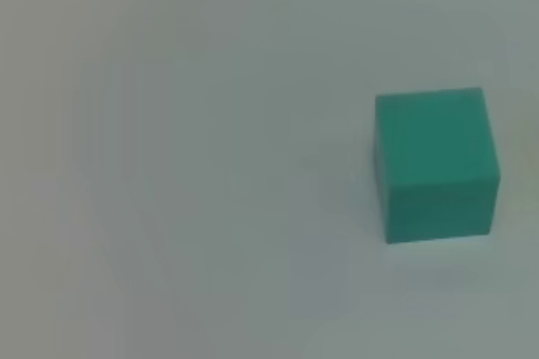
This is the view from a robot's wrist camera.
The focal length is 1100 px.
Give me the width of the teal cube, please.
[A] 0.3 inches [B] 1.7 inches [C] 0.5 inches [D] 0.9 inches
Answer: B
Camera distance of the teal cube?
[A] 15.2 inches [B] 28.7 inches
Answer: A
